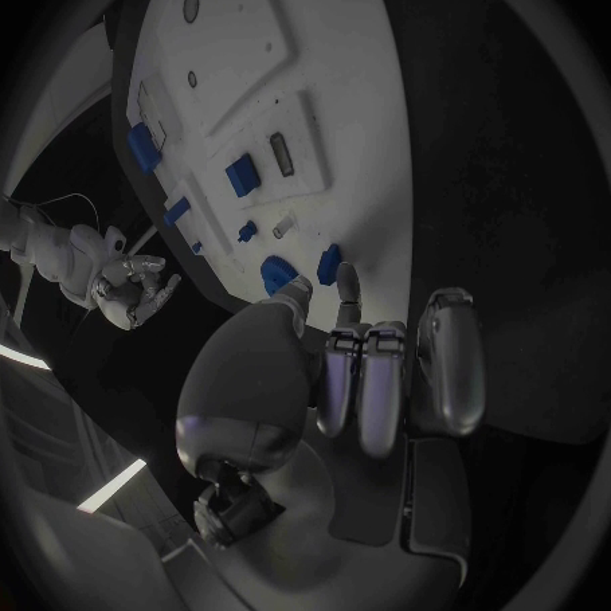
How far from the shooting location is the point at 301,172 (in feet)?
0.36

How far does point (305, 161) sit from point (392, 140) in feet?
0.18

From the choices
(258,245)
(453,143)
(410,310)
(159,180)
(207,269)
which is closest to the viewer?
(453,143)

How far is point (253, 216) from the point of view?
0.18 metres

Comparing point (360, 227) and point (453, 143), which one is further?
point (360, 227)

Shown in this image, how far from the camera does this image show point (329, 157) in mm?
100

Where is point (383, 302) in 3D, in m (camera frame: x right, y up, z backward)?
(0.069, 0.002, -0.155)

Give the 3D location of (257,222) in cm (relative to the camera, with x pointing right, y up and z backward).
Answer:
(-5.2, 7.1, -18.5)

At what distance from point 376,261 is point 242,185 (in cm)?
11.2

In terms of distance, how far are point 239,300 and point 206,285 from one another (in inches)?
8.20

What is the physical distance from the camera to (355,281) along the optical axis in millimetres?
128

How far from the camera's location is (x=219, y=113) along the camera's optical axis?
0.337ft

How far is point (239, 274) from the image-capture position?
307mm

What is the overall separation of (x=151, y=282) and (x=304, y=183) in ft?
1.00

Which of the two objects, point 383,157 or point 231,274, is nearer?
point 383,157

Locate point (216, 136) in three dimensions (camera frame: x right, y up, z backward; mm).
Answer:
(-83, 125, -130)

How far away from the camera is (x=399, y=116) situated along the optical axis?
0.208ft

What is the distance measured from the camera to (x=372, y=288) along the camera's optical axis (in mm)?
152

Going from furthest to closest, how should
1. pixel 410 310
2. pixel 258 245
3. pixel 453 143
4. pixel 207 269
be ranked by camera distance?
pixel 207 269 → pixel 258 245 → pixel 410 310 → pixel 453 143

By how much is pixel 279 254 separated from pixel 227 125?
118 mm

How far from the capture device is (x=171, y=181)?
0.23m

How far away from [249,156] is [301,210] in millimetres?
55

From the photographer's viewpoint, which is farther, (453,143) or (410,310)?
(410,310)
